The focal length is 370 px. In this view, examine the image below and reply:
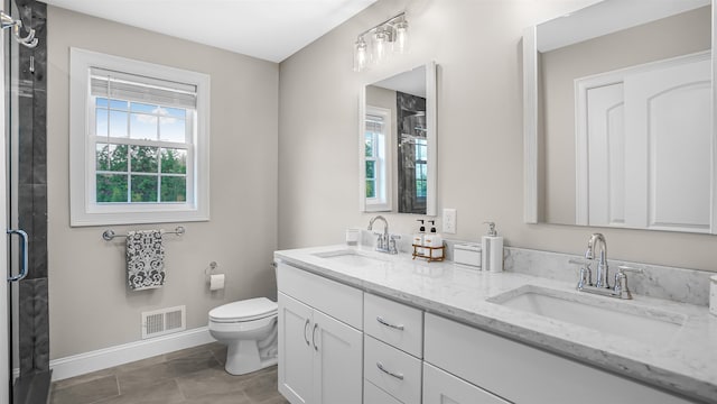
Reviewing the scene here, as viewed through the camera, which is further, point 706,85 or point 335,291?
point 335,291

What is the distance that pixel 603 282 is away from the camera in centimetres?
128

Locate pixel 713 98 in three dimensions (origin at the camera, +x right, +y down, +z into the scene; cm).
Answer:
(110, -32, 115)

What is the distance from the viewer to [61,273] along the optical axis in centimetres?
256

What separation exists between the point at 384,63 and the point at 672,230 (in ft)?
5.69

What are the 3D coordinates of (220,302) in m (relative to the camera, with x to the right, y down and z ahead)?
(-1.21, 0.87, 3.23)

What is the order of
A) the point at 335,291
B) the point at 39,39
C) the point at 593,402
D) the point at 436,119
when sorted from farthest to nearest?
the point at 39,39
the point at 436,119
the point at 335,291
the point at 593,402

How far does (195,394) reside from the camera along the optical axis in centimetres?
235

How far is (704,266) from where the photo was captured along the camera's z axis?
1188mm

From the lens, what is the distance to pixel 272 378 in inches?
101

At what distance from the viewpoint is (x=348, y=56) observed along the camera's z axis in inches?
105

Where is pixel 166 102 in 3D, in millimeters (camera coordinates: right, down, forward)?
(-1556, -803, 3004)

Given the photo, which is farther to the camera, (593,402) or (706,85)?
(706,85)

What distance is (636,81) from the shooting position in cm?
130

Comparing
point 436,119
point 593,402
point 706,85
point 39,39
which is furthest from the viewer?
point 39,39

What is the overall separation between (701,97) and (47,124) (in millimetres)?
3452

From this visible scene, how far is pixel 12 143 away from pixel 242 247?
5.95ft

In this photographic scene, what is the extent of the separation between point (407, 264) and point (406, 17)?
145cm

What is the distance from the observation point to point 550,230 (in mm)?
1553

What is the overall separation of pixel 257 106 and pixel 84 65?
1286mm

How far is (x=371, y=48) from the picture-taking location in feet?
7.99

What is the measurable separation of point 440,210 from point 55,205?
8.44 ft

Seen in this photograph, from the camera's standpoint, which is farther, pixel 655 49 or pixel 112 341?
pixel 112 341
